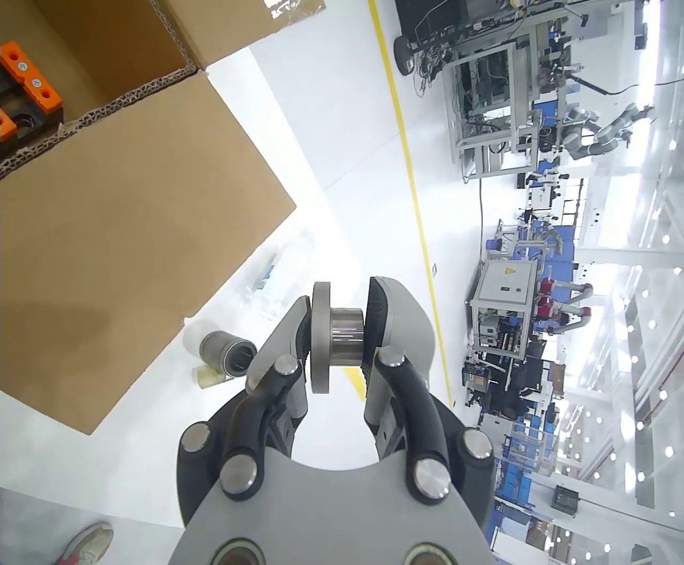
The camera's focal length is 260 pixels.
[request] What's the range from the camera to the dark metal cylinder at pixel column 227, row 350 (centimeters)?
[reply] 32.5cm
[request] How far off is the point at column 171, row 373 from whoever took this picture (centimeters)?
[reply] 33.2cm
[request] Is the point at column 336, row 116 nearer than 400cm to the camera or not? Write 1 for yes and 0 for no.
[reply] 1
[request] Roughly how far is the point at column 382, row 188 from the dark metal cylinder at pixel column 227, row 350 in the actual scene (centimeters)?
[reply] 194.2cm
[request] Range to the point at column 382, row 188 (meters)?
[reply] 2.013m
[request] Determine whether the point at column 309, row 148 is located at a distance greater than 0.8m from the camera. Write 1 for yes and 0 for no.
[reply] 1
